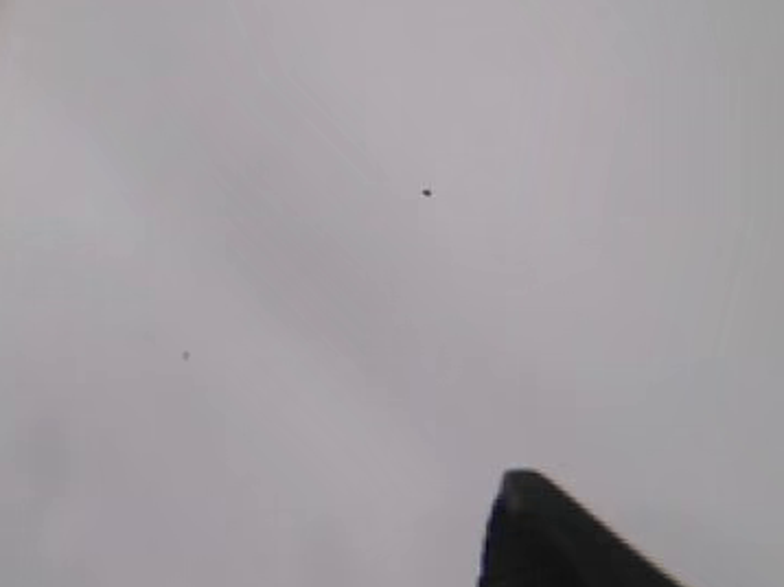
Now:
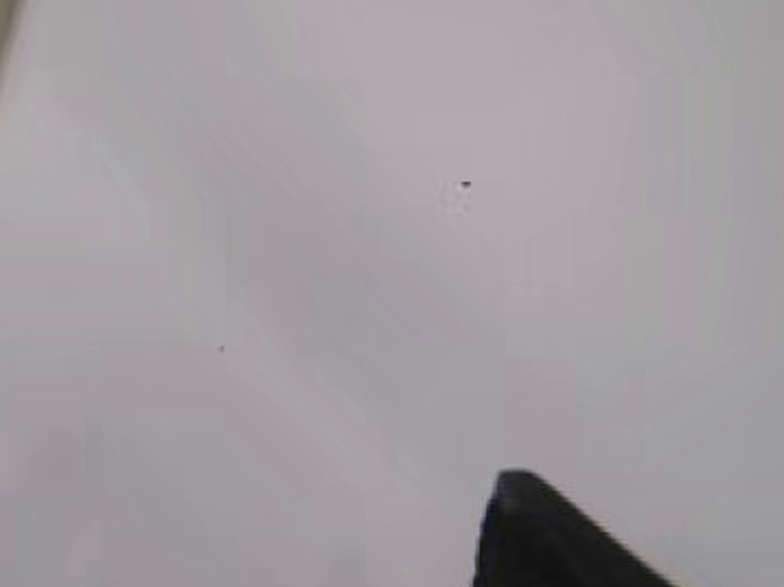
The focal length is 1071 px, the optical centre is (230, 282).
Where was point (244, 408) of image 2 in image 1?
[207, 412]
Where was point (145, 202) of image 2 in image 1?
[110, 209]
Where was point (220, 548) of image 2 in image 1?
[182, 549]
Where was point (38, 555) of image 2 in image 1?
[3, 557]
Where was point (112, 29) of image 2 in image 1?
[78, 38]
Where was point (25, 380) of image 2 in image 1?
out of view
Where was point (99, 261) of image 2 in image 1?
[64, 268]
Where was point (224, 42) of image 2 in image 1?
[189, 52]
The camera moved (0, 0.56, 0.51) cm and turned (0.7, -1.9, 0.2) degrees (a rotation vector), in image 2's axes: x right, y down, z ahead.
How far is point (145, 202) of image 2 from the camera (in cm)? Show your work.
Same point in image 1: (110, 209)
Lens distortion: small
Corrected for the turn = (110, 209) rotated by (-0.7, 1.9, -0.2) degrees = (146, 223)
Shift in y = 223 - 202 = 21 px
Pixels from centre = 223 - 282 = -59 px
Depth = (focal length × move down - pixels from centre × move ahead) / shift = (1071 × 0.56 - (-59) × 0.51) / 21 = (599.76 - (-30.09)) / 21 = 629.85 / 21 = 30.0 cm
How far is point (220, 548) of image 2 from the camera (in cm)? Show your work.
Same point in image 1: (182, 549)
Lens distortion: small
Corrected for the turn = (182, 549) rotated by (-0.7, 1.9, -0.2) degrees = (218, 563)
Shift in y = 563 - 548 = 15 px
Pixels from centre = 563 - 282 = 281 px
Depth = (focal length × move down - pixels from centre × move ahead) / shift = (1071 × 0.56 - 281 × 0.51) / 15 = (599.76 - 143.31) / 15 = 456.45 / 15 = 30.4 cm
